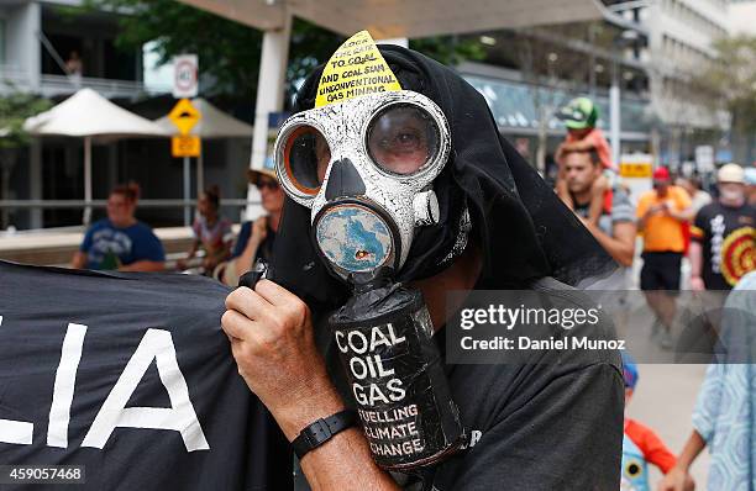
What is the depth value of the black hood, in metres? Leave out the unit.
1.27
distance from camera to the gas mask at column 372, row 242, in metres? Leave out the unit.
1.23
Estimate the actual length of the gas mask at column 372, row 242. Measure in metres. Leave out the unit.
0.40
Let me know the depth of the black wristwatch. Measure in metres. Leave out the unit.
1.29
